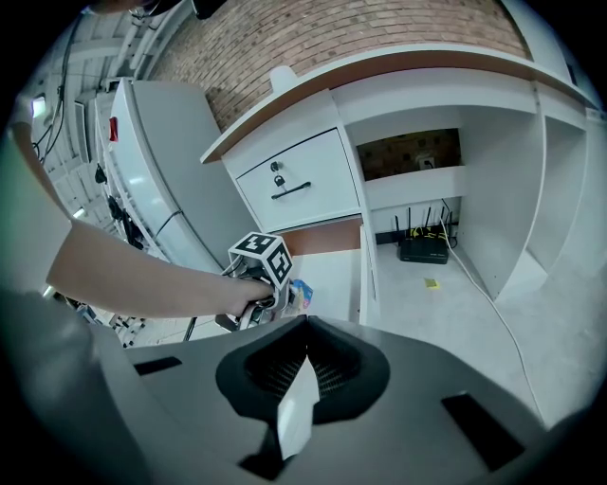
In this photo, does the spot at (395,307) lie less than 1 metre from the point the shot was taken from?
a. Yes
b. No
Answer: a. Yes
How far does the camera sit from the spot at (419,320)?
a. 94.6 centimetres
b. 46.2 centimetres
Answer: b. 46.2 centimetres
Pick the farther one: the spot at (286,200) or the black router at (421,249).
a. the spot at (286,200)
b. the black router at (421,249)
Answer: b. the black router at (421,249)
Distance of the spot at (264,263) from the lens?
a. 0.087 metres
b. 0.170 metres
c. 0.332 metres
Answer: b. 0.170 metres
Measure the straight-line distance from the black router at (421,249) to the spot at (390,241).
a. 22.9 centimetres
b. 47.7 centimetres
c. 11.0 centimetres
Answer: a. 22.9 centimetres
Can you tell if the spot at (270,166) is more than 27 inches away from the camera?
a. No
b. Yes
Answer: a. No
